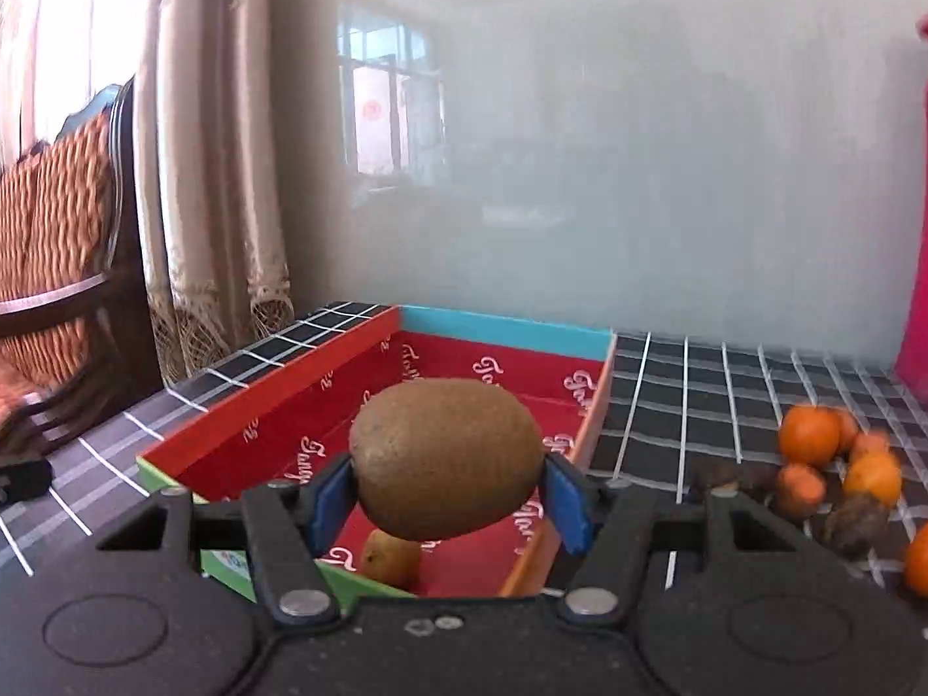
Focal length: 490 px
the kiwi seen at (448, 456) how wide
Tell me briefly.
Maybe 1.8 inches.
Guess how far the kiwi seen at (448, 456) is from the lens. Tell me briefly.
Roughly 4.1 inches.
